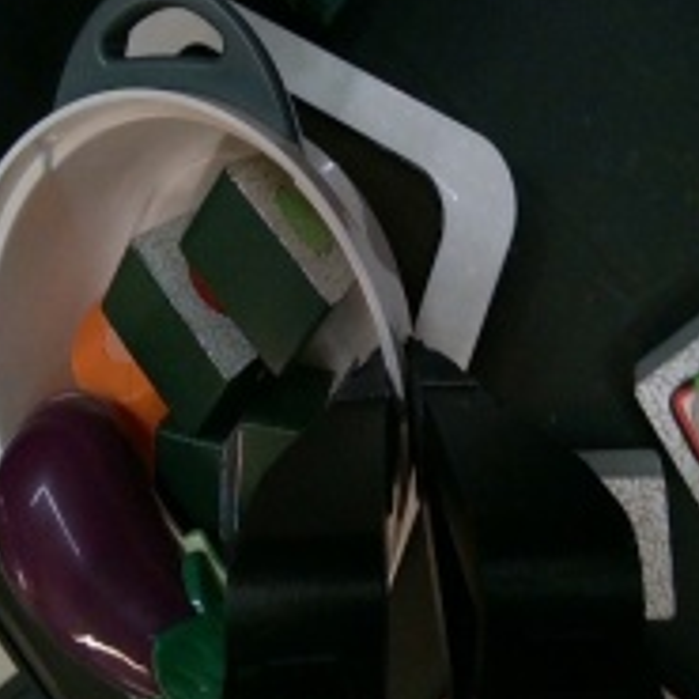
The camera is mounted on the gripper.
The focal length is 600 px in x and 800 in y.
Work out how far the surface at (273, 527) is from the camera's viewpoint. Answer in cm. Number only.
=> 8.0
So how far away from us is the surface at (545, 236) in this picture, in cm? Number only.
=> 21.4
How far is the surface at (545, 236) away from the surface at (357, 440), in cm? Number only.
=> 14.3
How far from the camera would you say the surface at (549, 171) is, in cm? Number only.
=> 21.1
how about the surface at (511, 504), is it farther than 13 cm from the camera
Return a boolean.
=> False
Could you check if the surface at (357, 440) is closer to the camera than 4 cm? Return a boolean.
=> False
